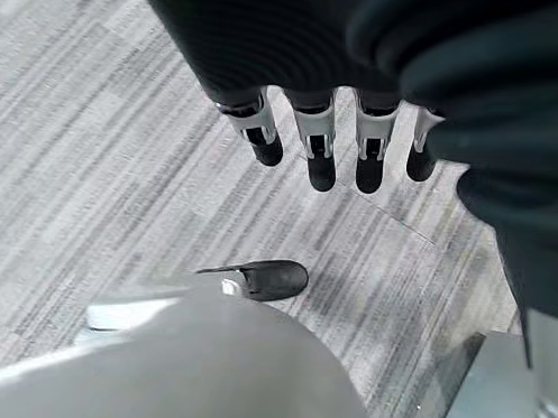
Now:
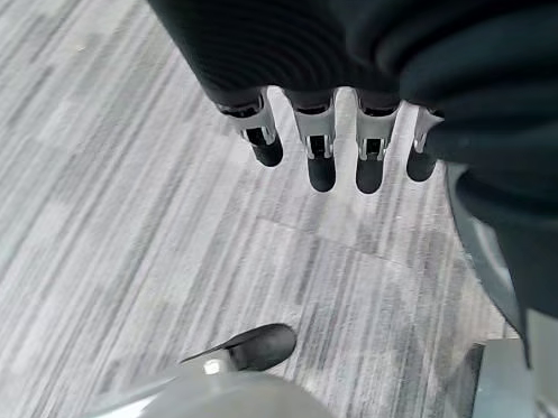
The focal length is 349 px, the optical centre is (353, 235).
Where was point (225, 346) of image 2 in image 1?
[240, 268]
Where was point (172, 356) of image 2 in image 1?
[189, 266]
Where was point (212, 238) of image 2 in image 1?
[251, 164]
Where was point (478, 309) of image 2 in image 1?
[490, 301]
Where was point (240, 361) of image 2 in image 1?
[252, 286]
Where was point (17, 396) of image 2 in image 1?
[42, 262]
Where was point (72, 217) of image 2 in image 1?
[124, 110]
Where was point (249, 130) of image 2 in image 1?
on the gripper
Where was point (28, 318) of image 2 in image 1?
[66, 195]
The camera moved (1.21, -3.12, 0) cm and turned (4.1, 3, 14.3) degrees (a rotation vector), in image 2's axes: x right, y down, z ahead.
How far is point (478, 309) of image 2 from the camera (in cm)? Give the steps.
In image 1: (490, 301)
Lens distortion: small
With the camera's turn undone = (490, 301) rotated by (-4.1, -3, -14.3) degrees = (486, 292)
Disparity in y = 292 - 309 = -17 px
Pixels from centre = 292 - 235 = 57 px
Depth = (focal length * move down - pixels from centre * move ahead) / disparity = (349 * (-3.12) - 57 * 0) / (-17) = (-1088.88 - 0) / (-17) = -1088.88 / (-17) = 64.1 cm
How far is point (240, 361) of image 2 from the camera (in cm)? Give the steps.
In image 1: (252, 286)
Lens distortion: small
With the camera's turn undone = (252, 286) rotated by (-4.1, -3, -14.3) degrees = (250, 339)
Disparity in y = 339 - 361 = -22 px
Pixels from centre = 339 - 235 = 104 px
Depth = (focal length * move down - pixels from centre * move ahead) / disparity = (349 * (-3.12) - 104 * 0) / (-22) = (-1088.88 - 0) / (-22) = -1088.88 / (-22) = 49.5 cm
